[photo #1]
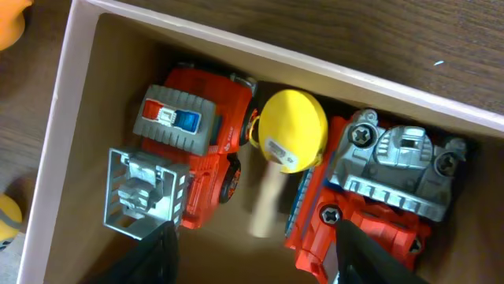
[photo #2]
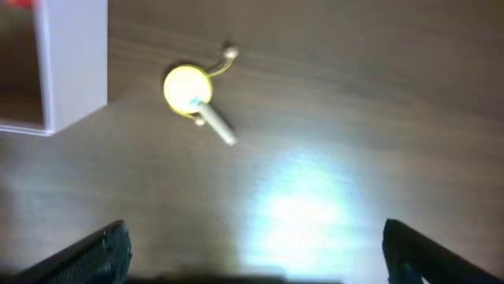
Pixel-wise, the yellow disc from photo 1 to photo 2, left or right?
left
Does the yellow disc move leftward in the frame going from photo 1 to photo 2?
yes
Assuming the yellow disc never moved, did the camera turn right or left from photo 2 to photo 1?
left
